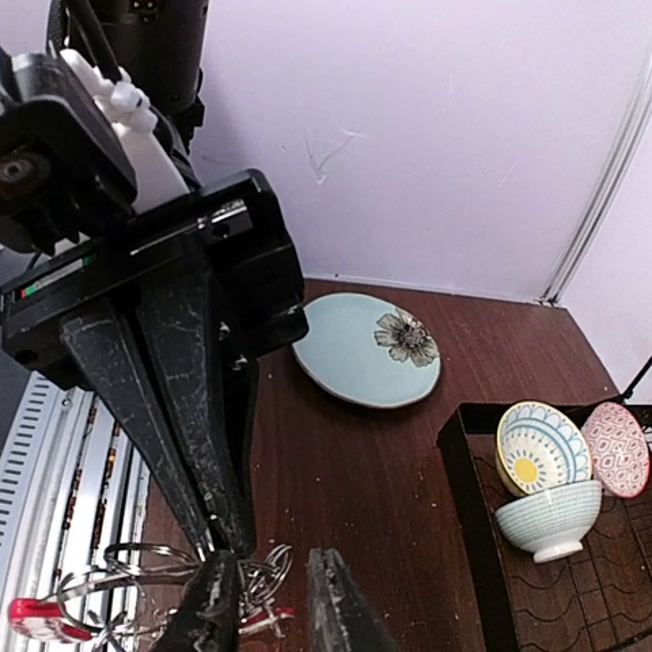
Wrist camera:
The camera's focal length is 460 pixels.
### What's the spacing between the jaw tips and the black tray? No need to be exact.
0.38 m

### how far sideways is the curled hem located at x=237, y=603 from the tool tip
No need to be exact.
not in the image

